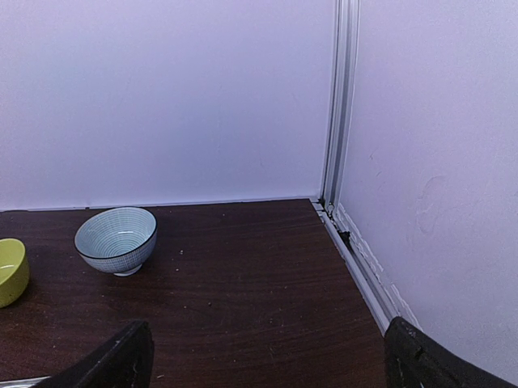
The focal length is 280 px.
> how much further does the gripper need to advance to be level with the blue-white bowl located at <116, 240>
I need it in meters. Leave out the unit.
0.217
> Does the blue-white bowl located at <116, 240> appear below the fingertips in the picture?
no
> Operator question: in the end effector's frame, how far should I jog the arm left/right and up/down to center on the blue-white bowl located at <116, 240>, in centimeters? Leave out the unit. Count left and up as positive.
[20.3, -10.8]
